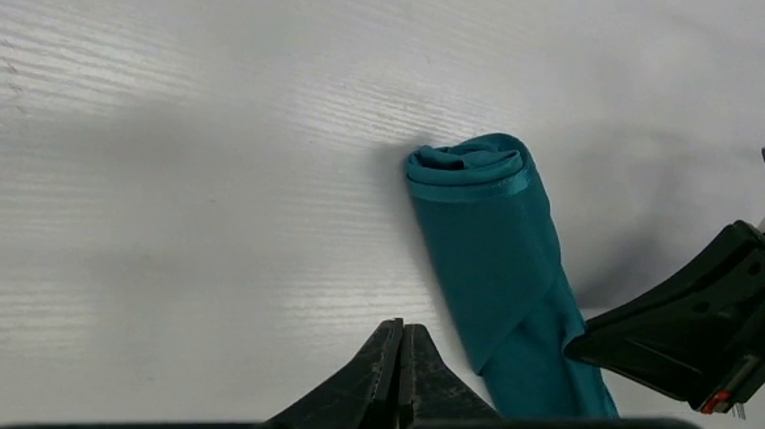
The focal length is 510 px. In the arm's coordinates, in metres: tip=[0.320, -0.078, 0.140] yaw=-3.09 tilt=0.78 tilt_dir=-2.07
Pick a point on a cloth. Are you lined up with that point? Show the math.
Cloth: at (481, 204)
Spot straight below the gripper: (293, 250)
Offset right in the picture ≈ 0.091 m
Offset up in the picture ≈ 0.021 m
Picture right, in the arm's axes = (cos(yaw), sin(yaw)) = (cos(-3.09), sin(-3.09)) = (-0.999, -0.052)
Picture up, in the arm's axes = (-sin(yaw), cos(yaw)) = (0.052, -0.999)
Move = offset right · picture right + offset up · picture up = 0.091 · (-0.999, -0.052) + 0.021 · (0.052, -0.999) = (-0.090, -0.026) m
Target = tip + move = (0.320, -0.078) + (-0.090, -0.026) = (0.230, -0.104) m
Length of the move = √((-0.090)² + (-0.026)²) = 0.094 m
Lined up (within 0.02 m)? 0.094 ≥ 0.02, so no
